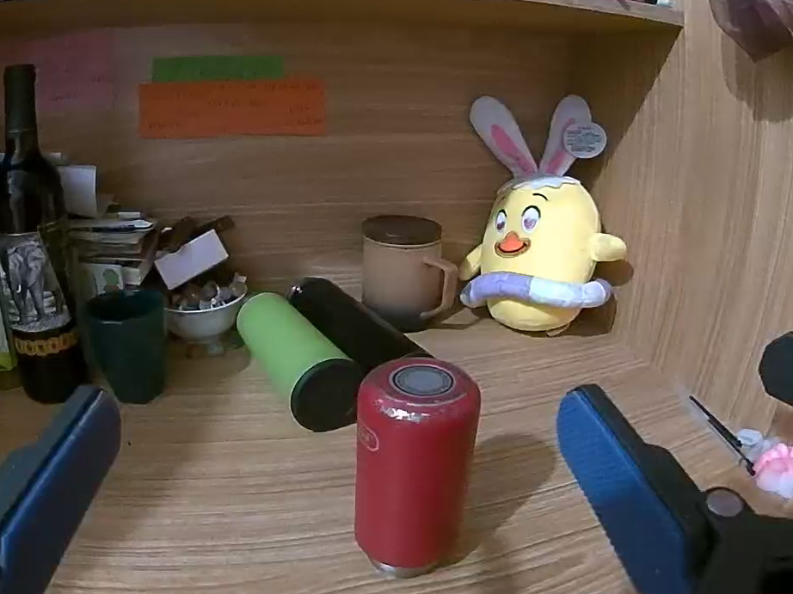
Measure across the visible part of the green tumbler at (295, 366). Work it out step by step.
Physical size ≈ 5.9 cm
Edge pixels: (277, 388), (323, 335)
Size in pixels = sqrt((323 - 277)^2 + (388 - 335)^2) = 70 px
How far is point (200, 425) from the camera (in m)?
0.412
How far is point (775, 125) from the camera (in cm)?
32.1
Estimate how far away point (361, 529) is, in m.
0.259
